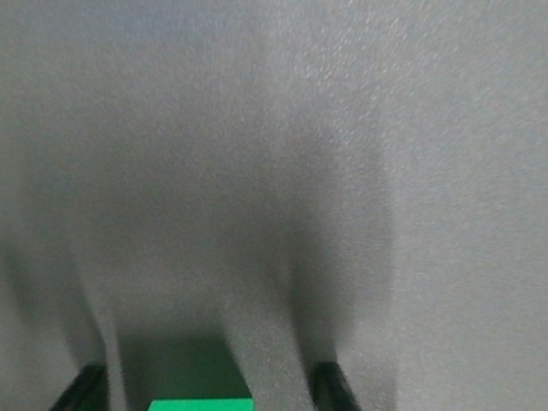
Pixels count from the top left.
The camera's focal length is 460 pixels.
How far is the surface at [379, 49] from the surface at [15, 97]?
Somewhere around 103 millimeters.
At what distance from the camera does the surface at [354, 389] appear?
142 millimeters.
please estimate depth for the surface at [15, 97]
The camera is 128 millimeters from the surface at [15, 97].
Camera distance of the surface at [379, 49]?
Roughly 128 millimeters.
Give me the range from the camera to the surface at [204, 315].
I'd say 139 millimeters.
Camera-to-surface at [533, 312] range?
It's about 139 millimeters away.
